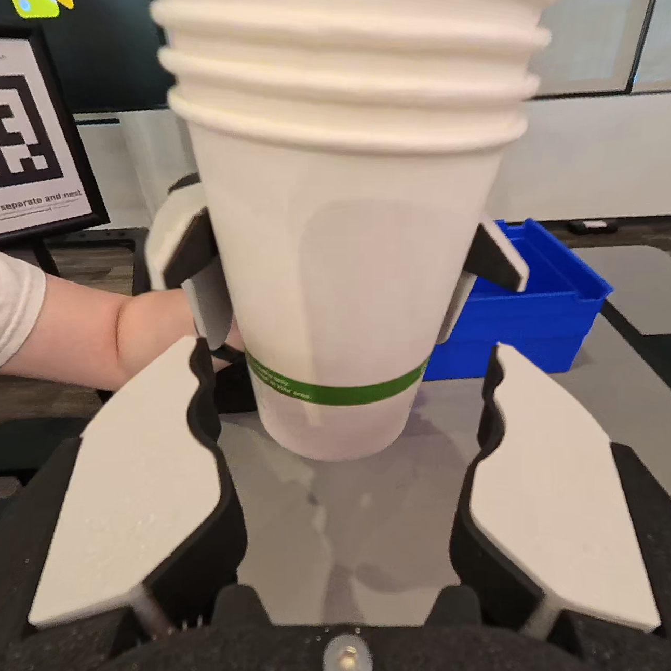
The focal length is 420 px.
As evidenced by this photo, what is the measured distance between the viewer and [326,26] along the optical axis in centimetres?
7.2

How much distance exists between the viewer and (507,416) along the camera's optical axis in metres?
0.090

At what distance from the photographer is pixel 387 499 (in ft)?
1.061

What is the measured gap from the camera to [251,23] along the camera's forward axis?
0.249 ft

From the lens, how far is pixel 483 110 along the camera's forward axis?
0.087m

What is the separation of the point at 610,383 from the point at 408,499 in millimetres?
258

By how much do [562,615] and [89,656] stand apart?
6.3 centimetres

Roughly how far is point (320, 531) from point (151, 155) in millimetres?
2725

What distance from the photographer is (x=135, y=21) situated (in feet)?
4.445

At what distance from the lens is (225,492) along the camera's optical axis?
0.236ft

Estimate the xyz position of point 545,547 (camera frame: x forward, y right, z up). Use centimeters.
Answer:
(6.2, 3.3, -3.4)

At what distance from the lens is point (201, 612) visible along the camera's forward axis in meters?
0.068

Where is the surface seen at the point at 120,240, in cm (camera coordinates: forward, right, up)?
(177.5, -86.6, 36.9)

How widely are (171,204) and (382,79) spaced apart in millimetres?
88

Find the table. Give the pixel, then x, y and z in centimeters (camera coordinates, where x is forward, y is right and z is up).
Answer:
(338, 521), at (31.1, 0.3, -14.5)
